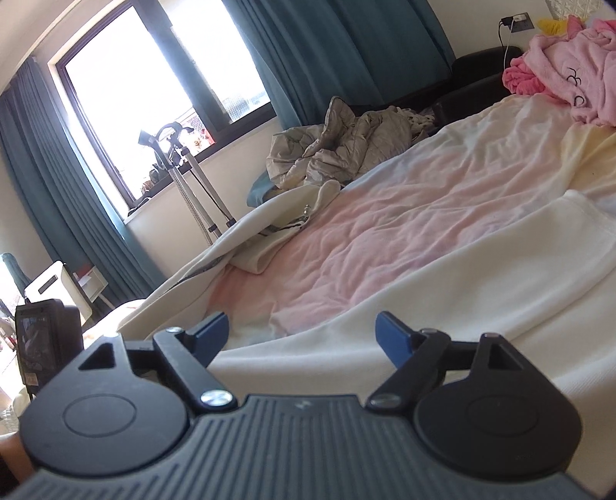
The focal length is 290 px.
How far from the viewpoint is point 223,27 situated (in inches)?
53.47

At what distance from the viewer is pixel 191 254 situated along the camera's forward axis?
68.03 inches

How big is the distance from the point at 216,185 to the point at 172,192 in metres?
0.28

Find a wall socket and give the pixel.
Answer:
(519, 19)

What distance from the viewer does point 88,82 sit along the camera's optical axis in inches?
53.89

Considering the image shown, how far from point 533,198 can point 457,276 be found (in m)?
0.17

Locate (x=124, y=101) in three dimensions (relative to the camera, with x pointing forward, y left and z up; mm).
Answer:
(1488, 1205, 994)

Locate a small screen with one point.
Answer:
[46,338]

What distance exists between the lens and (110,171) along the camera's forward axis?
1605 mm

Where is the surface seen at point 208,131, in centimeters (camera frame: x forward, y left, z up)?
(158.8, 56.7, 71.0)

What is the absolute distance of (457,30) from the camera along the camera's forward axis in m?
1.18

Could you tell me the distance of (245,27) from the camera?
1.21 metres

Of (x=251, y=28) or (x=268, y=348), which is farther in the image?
(x=251, y=28)

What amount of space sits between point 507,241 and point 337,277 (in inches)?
7.62

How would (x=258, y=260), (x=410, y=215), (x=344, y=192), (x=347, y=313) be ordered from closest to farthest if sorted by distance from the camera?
(x=347, y=313)
(x=410, y=215)
(x=258, y=260)
(x=344, y=192)

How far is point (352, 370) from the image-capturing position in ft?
0.57

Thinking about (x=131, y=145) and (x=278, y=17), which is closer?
(x=278, y=17)

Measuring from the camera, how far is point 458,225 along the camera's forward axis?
0.960 feet

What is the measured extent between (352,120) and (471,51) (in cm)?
104.2

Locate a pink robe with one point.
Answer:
[570, 73]
